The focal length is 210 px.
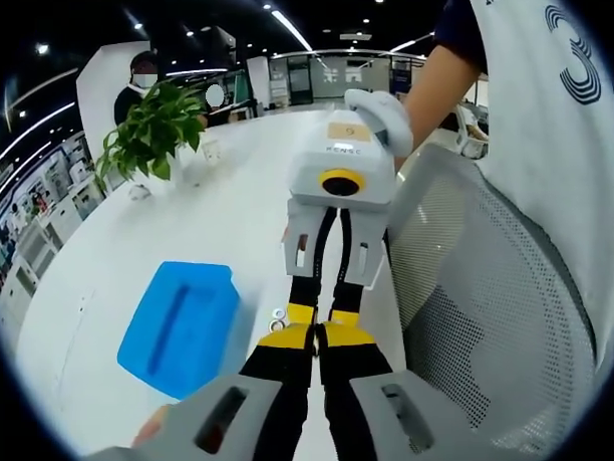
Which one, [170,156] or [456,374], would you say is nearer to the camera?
[456,374]

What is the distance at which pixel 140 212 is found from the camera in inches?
19.67

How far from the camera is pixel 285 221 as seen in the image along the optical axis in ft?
1.258

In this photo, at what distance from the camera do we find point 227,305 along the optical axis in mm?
225

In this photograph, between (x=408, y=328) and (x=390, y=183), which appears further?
(x=408, y=328)

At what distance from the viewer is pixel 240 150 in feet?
2.608

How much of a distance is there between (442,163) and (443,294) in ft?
0.582

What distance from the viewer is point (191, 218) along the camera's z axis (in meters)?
0.431

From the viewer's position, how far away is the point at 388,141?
0.401 feet

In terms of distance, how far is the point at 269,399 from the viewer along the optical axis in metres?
0.046

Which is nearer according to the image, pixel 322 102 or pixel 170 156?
pixel 170 156

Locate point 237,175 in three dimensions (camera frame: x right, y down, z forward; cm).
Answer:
(-20.5, -16.1, 58.4)

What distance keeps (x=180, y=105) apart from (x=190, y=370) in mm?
597

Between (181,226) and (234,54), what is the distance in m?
1.785

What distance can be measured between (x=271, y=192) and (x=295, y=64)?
605.1 centimetres

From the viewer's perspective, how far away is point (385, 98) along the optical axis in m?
0.114

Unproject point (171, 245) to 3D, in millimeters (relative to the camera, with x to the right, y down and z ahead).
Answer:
(-275, 31, 364)
